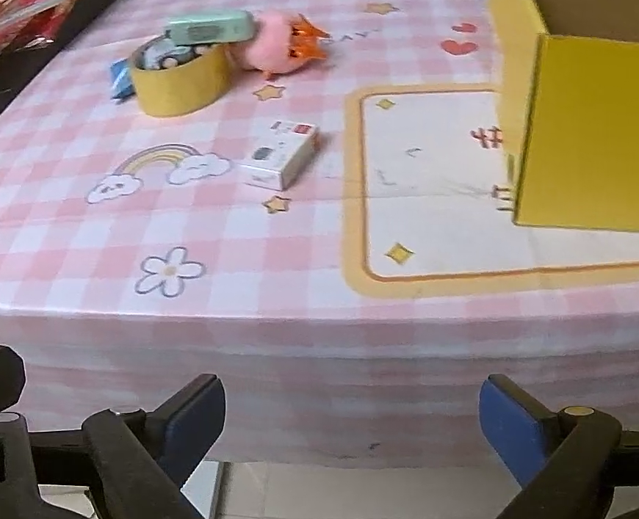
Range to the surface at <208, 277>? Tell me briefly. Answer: 29.7 cm from the camera.
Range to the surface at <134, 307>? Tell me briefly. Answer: 28.8 cm from the camera.
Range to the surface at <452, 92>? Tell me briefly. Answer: 40.7 cm from the camera.
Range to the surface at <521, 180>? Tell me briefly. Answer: 27.4 cm from the camera.
